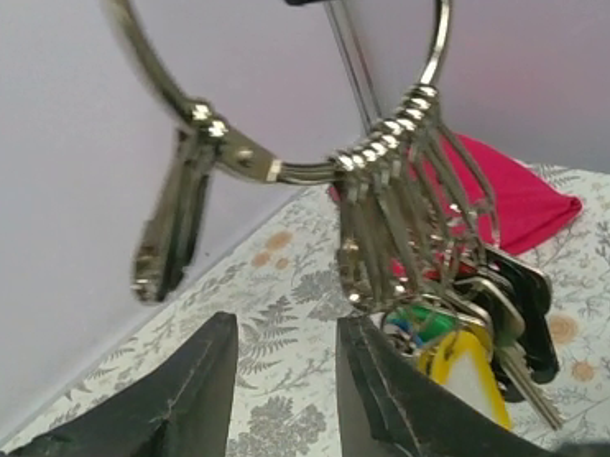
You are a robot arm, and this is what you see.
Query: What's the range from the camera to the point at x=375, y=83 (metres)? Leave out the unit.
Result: 1.021
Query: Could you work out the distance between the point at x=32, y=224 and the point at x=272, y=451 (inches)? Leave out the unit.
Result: 15.4
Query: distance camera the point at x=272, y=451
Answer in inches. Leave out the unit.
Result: 23.7
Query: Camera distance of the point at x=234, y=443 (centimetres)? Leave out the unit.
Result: 62.9
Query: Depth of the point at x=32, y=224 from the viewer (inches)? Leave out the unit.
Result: 29.5
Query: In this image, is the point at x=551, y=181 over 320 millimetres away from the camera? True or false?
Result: True
